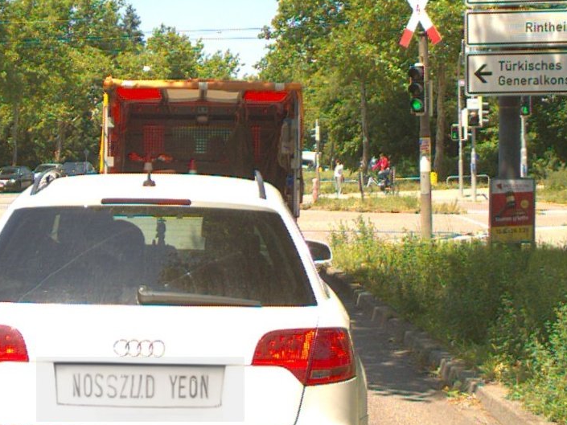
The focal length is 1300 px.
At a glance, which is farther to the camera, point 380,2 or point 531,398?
point 380,2

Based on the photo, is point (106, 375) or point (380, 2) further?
point (380, 2)

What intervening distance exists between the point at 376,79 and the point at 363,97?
222 cm

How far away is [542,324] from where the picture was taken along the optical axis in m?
9.01

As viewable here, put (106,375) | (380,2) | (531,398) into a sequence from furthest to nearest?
1. (380,2)
2. (531,398)
3. (106,375)

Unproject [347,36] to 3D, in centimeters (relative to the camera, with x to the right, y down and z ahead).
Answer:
(296, -792, 6160)

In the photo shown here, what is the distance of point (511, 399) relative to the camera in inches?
319

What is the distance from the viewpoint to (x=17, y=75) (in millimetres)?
78000

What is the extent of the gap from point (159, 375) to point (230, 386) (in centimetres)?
26

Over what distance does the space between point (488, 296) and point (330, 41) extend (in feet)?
170

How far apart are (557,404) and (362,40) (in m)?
55.7

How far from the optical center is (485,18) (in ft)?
61.6

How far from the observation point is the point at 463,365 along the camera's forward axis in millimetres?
9444

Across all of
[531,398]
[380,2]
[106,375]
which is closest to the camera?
[106,375]

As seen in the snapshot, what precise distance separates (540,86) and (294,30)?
52.1 metres

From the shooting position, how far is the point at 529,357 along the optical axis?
8931 mm

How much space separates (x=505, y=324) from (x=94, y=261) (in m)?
3.72

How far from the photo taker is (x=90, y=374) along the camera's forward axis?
4.49 metres

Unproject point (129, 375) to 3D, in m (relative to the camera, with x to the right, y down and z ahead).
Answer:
(-0.53, 0.54, 4.49)

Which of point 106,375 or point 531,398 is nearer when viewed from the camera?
point 106,375

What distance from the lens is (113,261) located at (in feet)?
20.3

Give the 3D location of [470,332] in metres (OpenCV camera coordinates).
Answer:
(1.41, 0.87, 10.08)

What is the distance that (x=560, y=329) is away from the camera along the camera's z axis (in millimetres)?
8897
